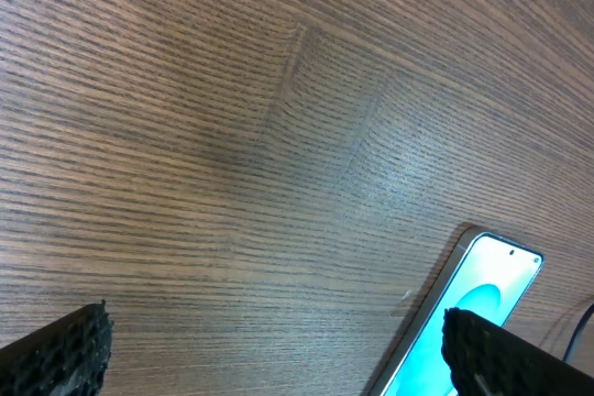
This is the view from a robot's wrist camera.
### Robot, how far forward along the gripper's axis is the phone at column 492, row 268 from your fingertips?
0.084 m in the pointing direction.

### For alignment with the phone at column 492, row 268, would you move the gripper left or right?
My answer: right.

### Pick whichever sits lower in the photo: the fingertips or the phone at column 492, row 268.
The fingertips are lower in the photo.

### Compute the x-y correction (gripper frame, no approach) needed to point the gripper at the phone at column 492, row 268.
The gripper should go 0.113 m to the right and 0.045 m down.

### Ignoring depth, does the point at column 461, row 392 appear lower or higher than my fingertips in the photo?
In the photo, the point at column 461, row 392 appears lower than the fingertips.

